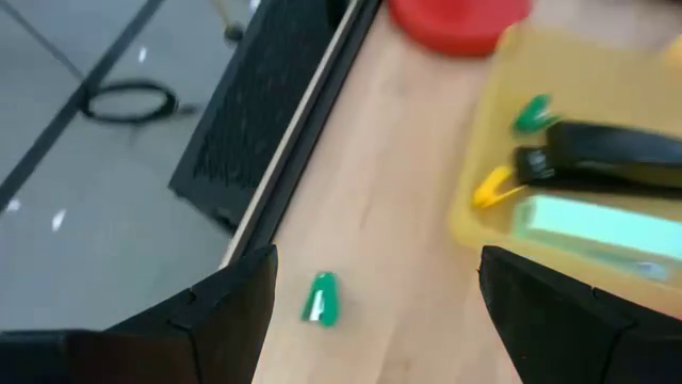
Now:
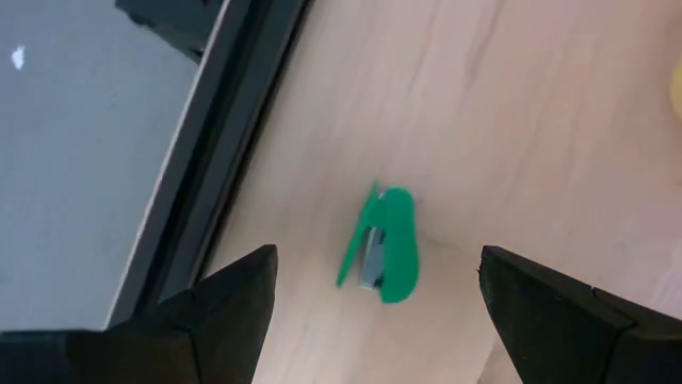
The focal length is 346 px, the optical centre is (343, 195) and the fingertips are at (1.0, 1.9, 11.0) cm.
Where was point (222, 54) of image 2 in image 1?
[255, 218]
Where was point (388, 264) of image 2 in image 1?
[325, 308]
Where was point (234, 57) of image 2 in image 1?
[260, 222]
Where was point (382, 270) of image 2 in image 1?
[322, 311]
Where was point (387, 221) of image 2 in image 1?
[324, 287]
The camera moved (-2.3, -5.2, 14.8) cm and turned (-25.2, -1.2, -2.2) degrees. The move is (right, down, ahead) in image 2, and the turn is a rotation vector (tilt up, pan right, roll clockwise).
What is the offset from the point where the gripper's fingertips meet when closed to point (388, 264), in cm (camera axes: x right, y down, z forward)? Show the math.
Match in image 1: (325, 308)
Lens distortion: small
Corrected for the turn = (325, 308) rotated by (25.2, 1.2, 2.2) degrees = (332, 151)
Shift in y = 151 - 264 = -113 px
Pixels from centre = 151 - 195 = -44 px
Depth = (focal length * move down - pixels from centre * move ahead) / shift = (346 * (-5.2) - (-44) * 14.8) / (-113) = (-1799.2 - (-651.2)) / (-113) = -1148 / (-113) = 10.2 cm
Right of the camera = (x - centre x) * depth / focal length = (388 - 343) * 10.2 / 346 = 1.3 cm
Down from the camera = (y - centre y) * depth / focal length = (264 - 195) * 10.2 / 346 = 2.0 cm
Offset = (right, down, depth) - fingertips = (1.3, 2.0, 10.2) - (1.0, 1.9, 11.0) = (0.3, 0.1, -0.8) cm
Between the fingers? yes
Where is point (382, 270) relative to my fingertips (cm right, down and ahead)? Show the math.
Match in image 1: (322, 311)
Lens distortion: small
Corrected for the turn = (322, 311) rotated by (25.2, 1.2, 2.2) degrees = (329, 154)
Shift in y = 154 - 270 = -116 px
Pixels from centre = 154 - 195 = -41 px
Depth = (focal length * move down - pixels from centre * move ahead) / shift = (346 * (-5.2) - (-41) * 14.8) / (-116) = (-1799.2 - (-606.8)) / (-116) = -1192.4 / (-116) = 10.3 cm
Right of the camera = (x - centre x) * depth / focal length = (382 - 343) * 10.3 / 346 = 1.2 cm
Down from the camera = (y - centre y) * depth / focal length = (270 - 195) * 10.3 / 346 = 2.2 cm
Offset = (right, down, depth) - fingertips = (1.2, 2.2, 10.3) - (1.0, 1.9, 11.0) = (0.2, 0.3, -0.7) cm
Between the fingers? yes
